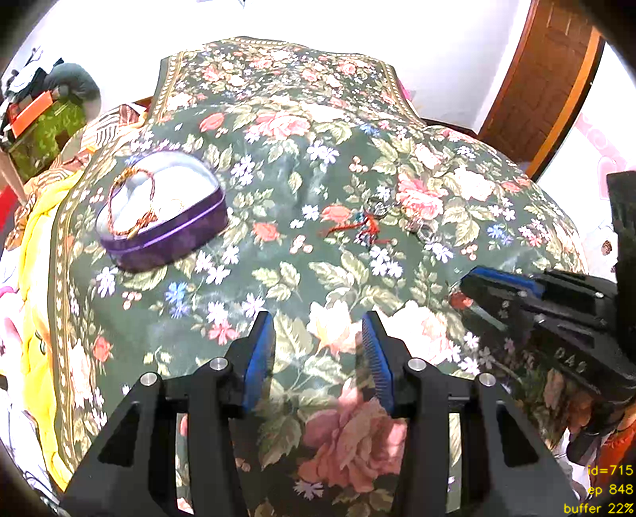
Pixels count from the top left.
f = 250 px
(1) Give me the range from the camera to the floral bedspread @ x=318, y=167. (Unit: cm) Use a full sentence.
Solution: In this image, the depth of the floral bedspread @ x=318, y=167 is roughly 20.9 cm.
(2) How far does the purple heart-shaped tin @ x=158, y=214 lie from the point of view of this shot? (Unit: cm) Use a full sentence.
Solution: The camera is separated from the purple heart-shaped tin @ x=158, y=214 by 14.1 cm.
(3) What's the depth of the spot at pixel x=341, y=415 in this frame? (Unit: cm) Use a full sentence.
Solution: The depth at the spot at pixel x=341, y=415 is 10.7 cm.
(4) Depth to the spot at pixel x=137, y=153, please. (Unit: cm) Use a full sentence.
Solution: Seen from the camera, the spot at pixel x=137, y=153 lies at a depth of 19.8 cm.
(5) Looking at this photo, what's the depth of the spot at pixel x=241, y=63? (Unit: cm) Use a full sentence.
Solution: The distance from the camera to the spot at pixel x=241, y=63 is 48.4 cm.
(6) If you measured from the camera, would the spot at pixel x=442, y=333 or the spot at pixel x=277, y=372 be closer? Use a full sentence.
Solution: In this photo, of the spot at pixel x=442, y=333 and the spot at pixel x=277, y=372, the one closer to the camera is the spot at pixel x=277, y=372.
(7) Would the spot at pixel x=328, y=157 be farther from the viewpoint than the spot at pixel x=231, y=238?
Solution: Yep
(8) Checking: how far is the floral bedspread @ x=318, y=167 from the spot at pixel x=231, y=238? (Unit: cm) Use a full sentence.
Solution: Measured point to point, the floral bedspread @ x=318, y=167 and the spot at pixel x=231, y=238 are 10.0 cm apart.
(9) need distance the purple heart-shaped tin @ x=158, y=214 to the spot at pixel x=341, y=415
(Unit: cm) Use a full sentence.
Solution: Taking depth into account, the purple heart-shaped tin @ x=158, y=214 and the spot at pixel x=341, y=415 are 16.9 cm apart.
